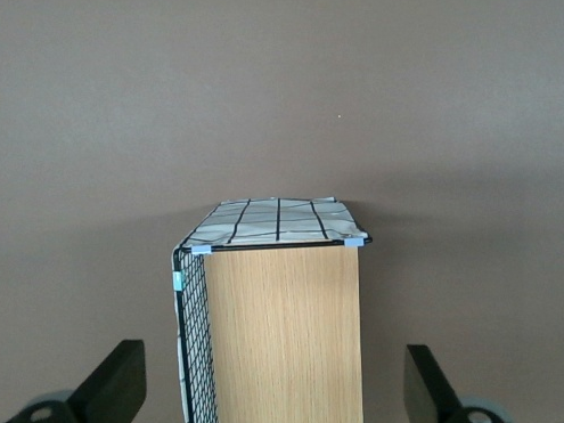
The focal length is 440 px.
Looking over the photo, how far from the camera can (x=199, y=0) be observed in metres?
0.511

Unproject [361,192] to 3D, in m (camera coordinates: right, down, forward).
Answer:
(0.098, -0.024, 0.535)

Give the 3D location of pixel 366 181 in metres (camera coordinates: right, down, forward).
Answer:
(0.103, -0.036, 0.533)

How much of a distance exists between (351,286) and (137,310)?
1.037 feet

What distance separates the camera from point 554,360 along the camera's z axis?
0.554m

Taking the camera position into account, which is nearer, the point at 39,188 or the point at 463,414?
the point at 463,414

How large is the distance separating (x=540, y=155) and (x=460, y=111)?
4.47 inches

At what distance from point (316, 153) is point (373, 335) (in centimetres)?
24.2

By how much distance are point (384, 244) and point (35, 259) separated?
0.432 meters

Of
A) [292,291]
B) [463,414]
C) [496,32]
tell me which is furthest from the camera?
[496,32]

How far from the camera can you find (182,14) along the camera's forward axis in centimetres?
51.4

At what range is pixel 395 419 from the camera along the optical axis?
592mm

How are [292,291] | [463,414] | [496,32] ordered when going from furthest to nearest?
[496,32] → [292,291] → [463,414]

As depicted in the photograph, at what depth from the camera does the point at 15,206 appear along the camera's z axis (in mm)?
552

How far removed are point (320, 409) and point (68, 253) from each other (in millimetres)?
369

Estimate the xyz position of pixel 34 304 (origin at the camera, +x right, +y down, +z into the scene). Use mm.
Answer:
(-308, 116, 566)

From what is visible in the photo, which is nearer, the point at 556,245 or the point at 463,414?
the point at 463,414

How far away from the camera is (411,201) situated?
53.5cm

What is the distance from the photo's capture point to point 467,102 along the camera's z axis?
1.690 feet

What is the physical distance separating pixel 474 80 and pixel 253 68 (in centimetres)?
26.3

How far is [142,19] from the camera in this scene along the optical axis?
20.35 inches

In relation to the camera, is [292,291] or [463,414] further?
[292,291]

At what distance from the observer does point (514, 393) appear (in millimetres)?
567
